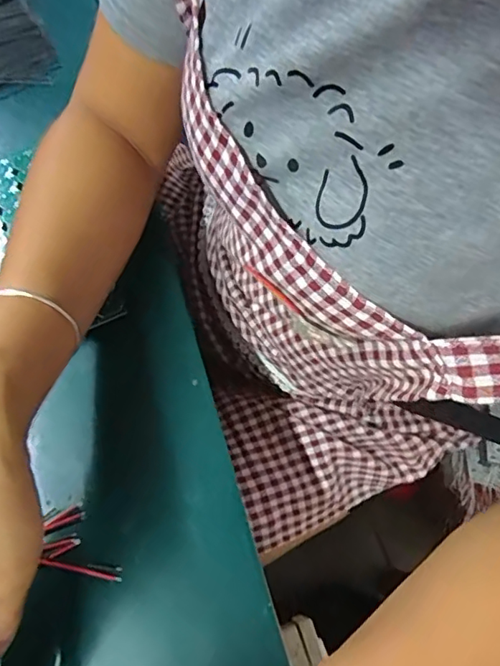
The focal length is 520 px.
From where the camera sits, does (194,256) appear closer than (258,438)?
No

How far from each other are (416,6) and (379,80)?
0.029 metres

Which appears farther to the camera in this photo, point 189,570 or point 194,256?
point 194,256

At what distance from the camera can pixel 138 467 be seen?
34.3cm

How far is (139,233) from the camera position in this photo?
37.3 centimetres

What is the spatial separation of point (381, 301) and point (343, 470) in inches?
10.27

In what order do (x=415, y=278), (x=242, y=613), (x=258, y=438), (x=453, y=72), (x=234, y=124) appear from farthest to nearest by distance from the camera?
(x=258, y=438)
(x=242, y=613)
(x=234, y=124)
(x=415, y=278)
(x=453, y=72)

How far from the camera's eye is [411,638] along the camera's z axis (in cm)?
22.4

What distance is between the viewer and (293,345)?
367 millimetres

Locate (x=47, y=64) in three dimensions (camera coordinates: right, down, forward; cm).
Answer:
(-20.5, -27.0, 52.5)

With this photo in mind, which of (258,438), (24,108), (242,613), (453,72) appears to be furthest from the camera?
(24,108)

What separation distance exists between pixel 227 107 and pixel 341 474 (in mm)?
329

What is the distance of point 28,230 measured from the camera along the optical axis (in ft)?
1.014

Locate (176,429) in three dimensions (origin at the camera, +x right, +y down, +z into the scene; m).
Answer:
(-0.050, 0.066, 0.353)

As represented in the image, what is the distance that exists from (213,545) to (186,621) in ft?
0.142

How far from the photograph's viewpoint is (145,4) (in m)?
0.282

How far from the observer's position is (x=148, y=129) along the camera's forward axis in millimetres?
342

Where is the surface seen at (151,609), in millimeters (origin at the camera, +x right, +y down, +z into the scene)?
(-58, 161, 299)

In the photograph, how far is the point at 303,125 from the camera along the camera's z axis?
0.226 m

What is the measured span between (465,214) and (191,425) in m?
0.225

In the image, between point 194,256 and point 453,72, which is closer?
point 453,72

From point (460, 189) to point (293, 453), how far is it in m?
0.300

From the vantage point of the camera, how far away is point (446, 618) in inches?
8.96
